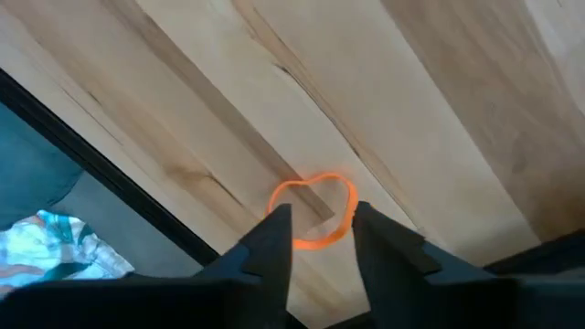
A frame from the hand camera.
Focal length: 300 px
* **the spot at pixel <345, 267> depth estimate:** 208 mm
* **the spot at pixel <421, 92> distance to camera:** 144 mm
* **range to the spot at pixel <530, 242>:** 176 mm
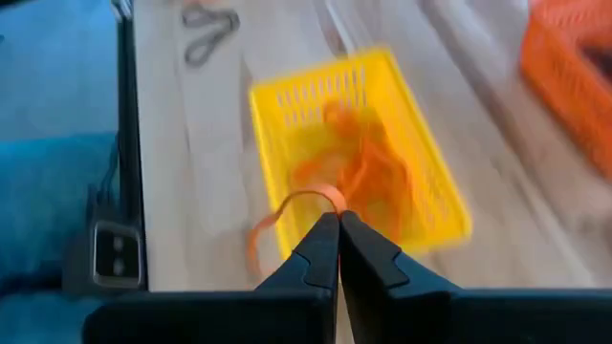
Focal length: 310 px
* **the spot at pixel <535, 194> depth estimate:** 234 mm
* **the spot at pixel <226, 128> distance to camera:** 300 mm
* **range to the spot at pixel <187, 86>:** 328 mm
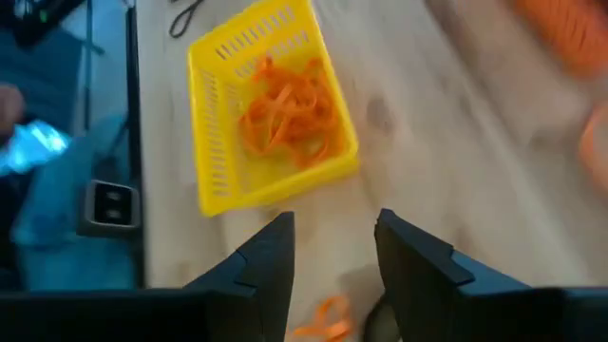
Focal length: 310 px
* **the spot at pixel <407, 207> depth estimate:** 206 mm
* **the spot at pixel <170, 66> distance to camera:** 361 mm
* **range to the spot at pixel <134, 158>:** 341 mm
